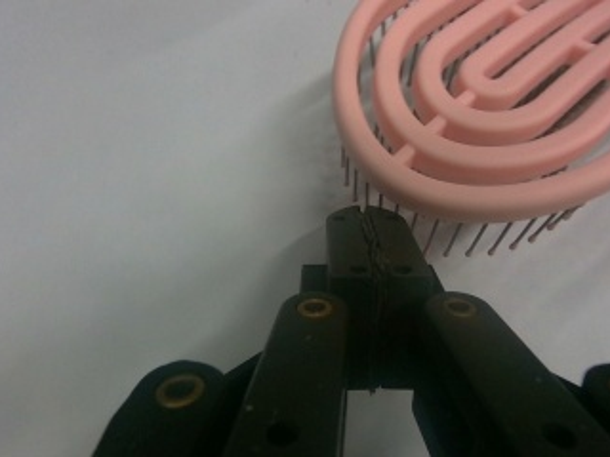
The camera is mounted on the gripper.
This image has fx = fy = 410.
[request] Can you estimate how far the point at <284, 263> is from the point at <494, 258>, in centimeters?
[reply] Roughly 5.8 centimetres
[request] Estimate the distance from the camera to the point at <403, 286>. I need it in centimeters.
[reply] Roughly 7.5 centimetres
[request] Not the pixel distance, the real one: how far is the point at <405, 284> from the point at <448, 437>, in centimeters?
[reply] Roughly 2.6 centimetres
[request] Can you tell me which is farther away, the point at <494, 258> or the point at <241, 79>?
[reply] The point at <241, 79>
[request] What's the camera's distance to the point at <284, 263>, in centimeters?
[reply] Roughly 11.2 centimetres
[request] Does the point at <429, 132> lie beyond 3 centimetres of the camera? True or false?
[reply] True
